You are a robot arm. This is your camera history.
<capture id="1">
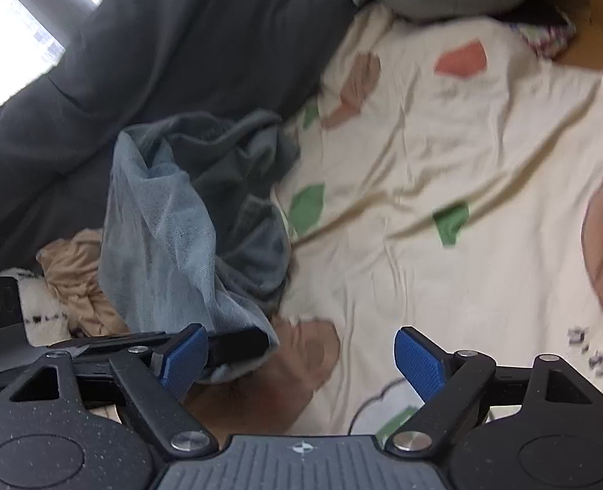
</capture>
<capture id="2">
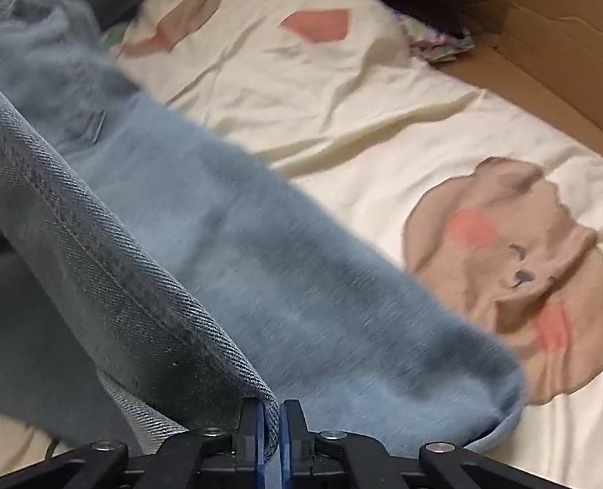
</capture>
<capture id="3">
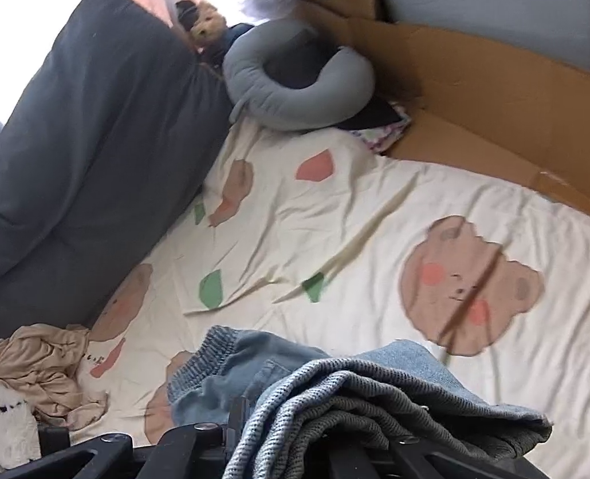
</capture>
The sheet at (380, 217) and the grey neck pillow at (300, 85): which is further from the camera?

the grey neck pillow

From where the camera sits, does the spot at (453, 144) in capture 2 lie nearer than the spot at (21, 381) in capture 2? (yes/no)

no

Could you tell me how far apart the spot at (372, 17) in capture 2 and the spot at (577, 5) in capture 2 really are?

approximately 255 mm

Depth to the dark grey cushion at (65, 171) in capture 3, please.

approximately 724 mm

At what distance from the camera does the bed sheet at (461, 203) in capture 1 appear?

approximately 354 mm

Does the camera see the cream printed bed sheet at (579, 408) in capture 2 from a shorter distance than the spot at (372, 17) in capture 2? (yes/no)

yes

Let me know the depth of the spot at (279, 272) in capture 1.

approximately 432 mm

